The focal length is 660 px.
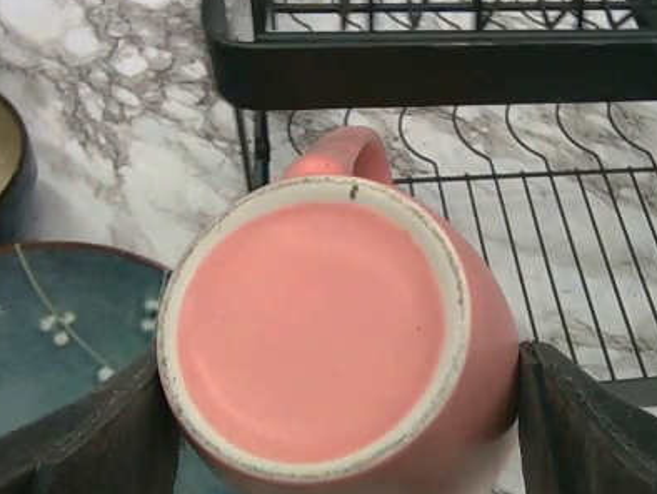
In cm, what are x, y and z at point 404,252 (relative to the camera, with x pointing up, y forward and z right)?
(-0.1, 11.6, 1.4)

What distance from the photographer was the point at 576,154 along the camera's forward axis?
43.7cm

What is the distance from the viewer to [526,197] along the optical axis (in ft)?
1.367

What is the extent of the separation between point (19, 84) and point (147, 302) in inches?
9.39

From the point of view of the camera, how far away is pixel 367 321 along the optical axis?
0.372ft

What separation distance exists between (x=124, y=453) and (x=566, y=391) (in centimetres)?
7.3

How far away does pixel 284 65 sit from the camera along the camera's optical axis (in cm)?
13.6

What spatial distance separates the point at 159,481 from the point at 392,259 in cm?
5.8

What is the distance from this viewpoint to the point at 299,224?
0.407 ft

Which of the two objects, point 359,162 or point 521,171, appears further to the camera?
point 521,171

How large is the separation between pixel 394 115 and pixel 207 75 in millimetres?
136

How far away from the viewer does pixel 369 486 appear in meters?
0.106

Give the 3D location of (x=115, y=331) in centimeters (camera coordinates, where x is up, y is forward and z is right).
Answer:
(-4.0, 32.1, -10.1)

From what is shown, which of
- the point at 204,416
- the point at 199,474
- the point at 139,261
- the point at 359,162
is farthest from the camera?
the point at 139,261

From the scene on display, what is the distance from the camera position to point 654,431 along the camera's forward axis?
87mm

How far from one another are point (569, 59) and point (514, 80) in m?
0.012

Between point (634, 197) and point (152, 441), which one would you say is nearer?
point (152, 441)

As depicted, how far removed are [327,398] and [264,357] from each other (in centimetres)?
1.4

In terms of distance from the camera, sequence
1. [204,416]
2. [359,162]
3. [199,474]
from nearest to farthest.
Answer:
1. [204,416]
2. [359,162]
3. [199,474]

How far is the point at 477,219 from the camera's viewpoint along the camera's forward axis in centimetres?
40.5

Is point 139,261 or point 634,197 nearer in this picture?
point 139,261

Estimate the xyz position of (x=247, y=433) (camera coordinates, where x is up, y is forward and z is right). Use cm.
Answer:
(-3.1, 10.8, -1.3)

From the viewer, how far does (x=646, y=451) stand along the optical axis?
80 mm
